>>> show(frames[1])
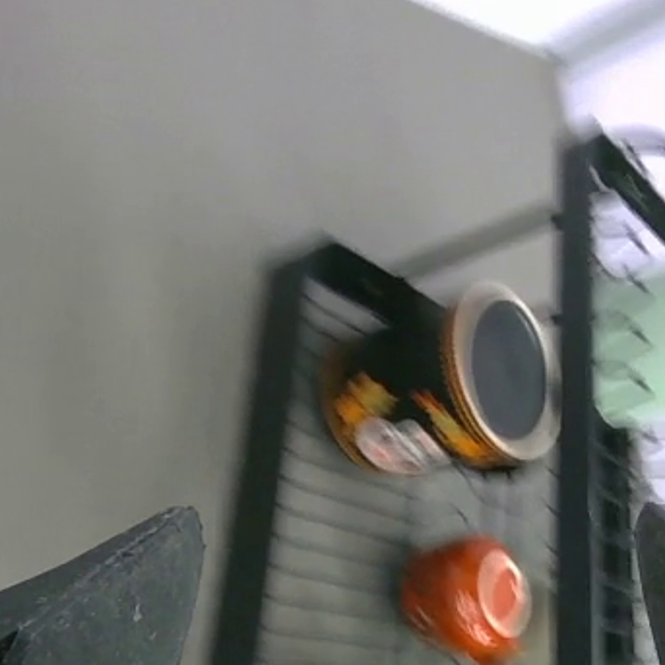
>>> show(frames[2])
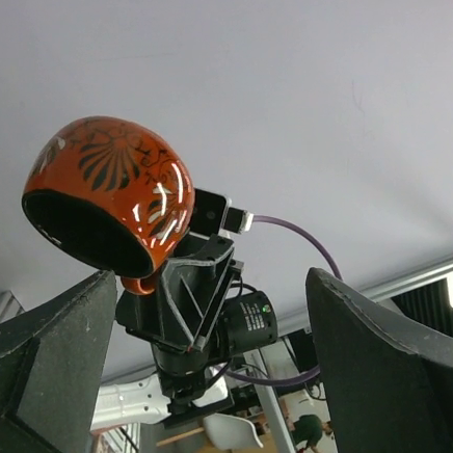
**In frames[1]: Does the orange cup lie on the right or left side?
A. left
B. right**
B

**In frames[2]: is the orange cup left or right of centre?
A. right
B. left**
B

